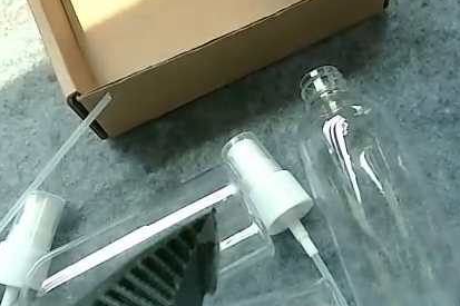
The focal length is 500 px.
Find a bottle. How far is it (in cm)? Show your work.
Pixel: (365, 181)
Edge pixels: (328, 221), (421, 184)
Span in the image = √((421 - 328)² + (221 - 184)²) = 100 px
Actual span ≈ 4.2 cm
Distance from the camera = focal length × actual span / span in the image = 500 × 4.2 / 100 = 21.0 cm
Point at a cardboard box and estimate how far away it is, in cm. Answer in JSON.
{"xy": [159, 1], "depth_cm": 26.5}
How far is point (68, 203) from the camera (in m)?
0.231
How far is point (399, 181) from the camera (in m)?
0.212
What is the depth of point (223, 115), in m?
0.236
